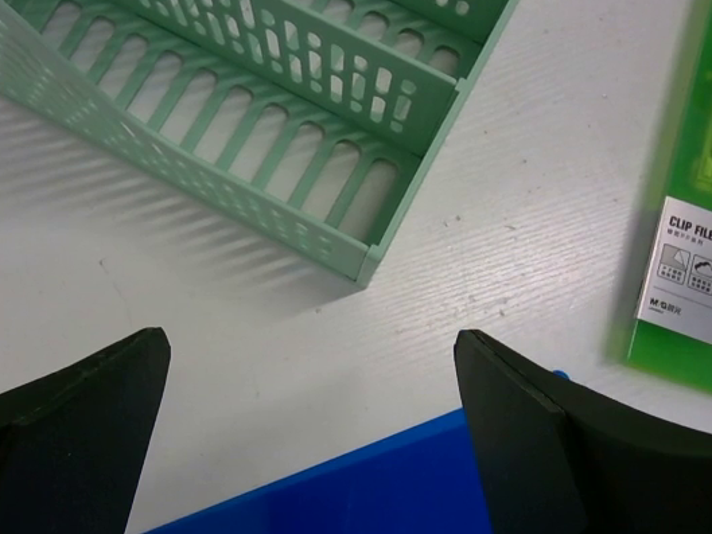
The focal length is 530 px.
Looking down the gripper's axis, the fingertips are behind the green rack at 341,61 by 0.162 m.
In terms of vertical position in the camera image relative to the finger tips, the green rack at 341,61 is further up.
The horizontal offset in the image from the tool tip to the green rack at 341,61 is 0.011 m to the right.
